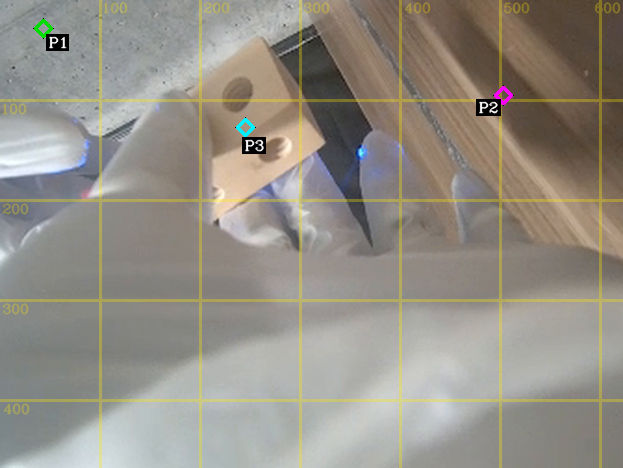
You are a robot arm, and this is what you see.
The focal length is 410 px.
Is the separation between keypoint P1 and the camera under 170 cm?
Yes.
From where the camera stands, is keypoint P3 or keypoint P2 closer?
keypoint P3
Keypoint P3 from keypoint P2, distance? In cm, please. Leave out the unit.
13.9
